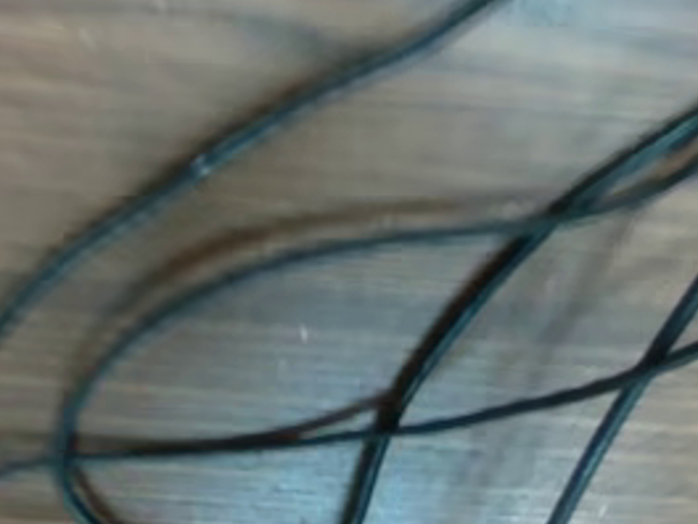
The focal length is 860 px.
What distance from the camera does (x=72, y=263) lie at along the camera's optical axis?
223 mm

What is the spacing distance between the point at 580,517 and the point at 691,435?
0.127 feet

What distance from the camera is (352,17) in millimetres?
205

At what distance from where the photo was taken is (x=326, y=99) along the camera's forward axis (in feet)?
0.687

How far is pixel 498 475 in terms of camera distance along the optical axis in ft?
0.764

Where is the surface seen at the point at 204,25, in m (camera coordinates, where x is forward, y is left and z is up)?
(0.207, 0.033, 0.054)

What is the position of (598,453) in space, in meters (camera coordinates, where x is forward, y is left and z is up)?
(0.230, -0.069, -0.053)

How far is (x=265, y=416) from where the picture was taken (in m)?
0.231

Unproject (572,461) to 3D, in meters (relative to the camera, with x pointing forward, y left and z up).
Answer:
(0.231, -0.062, -0.055)

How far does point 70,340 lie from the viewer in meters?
0.228

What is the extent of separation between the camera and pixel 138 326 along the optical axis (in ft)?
0.742

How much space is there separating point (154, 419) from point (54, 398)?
0.027 m

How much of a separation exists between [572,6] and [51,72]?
4.84 inches

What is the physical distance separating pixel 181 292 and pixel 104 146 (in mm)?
40

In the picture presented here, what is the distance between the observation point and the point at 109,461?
236 millimetres

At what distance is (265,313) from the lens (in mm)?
224

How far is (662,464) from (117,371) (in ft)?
0.493

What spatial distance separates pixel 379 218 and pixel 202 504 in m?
0.095

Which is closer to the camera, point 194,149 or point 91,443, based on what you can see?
point 194,149
